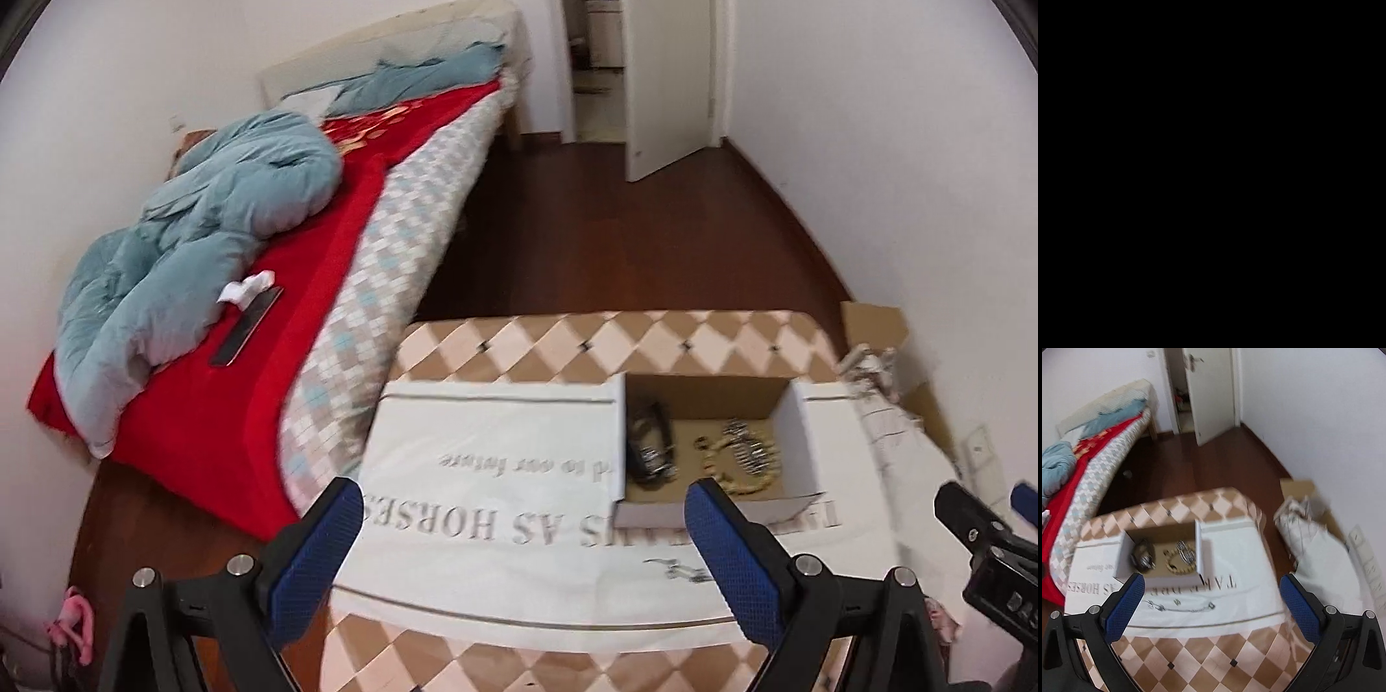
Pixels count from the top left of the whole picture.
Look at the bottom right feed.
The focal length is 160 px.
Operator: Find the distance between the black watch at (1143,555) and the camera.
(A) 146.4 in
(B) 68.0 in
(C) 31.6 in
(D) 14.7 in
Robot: D
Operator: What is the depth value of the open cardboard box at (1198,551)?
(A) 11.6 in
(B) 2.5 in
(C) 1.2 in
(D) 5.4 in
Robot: A
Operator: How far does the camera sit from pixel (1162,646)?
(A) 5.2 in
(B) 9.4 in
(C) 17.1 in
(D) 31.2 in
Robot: B
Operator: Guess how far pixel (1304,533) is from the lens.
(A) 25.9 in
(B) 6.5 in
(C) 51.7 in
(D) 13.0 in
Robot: A
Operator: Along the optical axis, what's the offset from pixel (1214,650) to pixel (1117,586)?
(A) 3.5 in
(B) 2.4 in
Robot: A
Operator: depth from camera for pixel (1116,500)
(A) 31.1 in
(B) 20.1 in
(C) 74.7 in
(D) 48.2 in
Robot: D
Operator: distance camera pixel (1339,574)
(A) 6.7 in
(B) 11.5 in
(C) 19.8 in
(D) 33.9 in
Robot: C
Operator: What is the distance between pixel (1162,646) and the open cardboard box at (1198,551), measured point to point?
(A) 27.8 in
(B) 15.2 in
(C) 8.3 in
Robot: C
